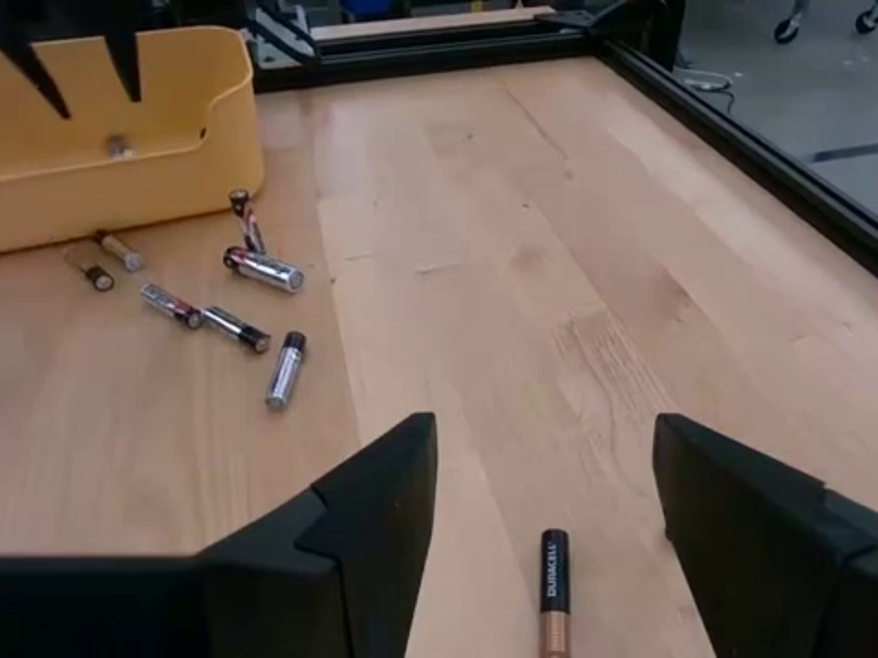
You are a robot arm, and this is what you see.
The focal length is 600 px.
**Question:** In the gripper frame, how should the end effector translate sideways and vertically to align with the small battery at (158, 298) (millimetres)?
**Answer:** left: 192 / down: 39

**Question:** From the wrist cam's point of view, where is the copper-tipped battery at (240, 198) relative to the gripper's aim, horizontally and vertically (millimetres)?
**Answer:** left: 151 / up: 10

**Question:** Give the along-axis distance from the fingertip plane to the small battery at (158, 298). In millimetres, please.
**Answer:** 208

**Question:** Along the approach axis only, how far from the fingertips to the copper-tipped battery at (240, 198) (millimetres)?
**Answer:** 236

